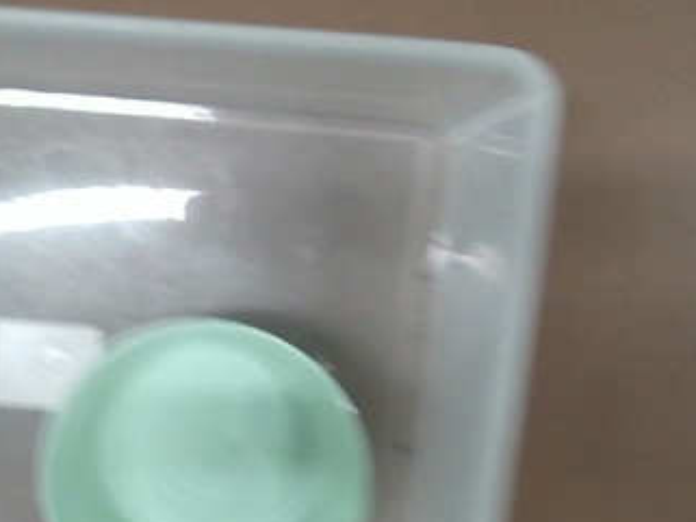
1. The spot at pixel x=235, y=494 vs the spot at pixel x=488, y=144, which is nearer the lens?
spot at pixel x=488, y=144
2. How far is the spot at pixel x=488, y=144 from the spot at pixel x=560, y=451, in cm? Round it. Just the number.
14
3. Camera distance of the spot at pixel x=311, y=135, in cm? Round it. Just the number.
34
4. How far away does the spot at pixel x=560, y=451 sit from the point where this was shot, in cm? Round it. Just the number.
36
5. Is the spot at pixel x=649, y=312 out past 10 cm from the camera?
Yes
6. the depth at the spot at pixel x=324, y=115, in cm? Round it. Just the number.
34
7. i need the depth for the spot at pixel x=400, y=185
I need it in cm. Round it. Just the number.
34
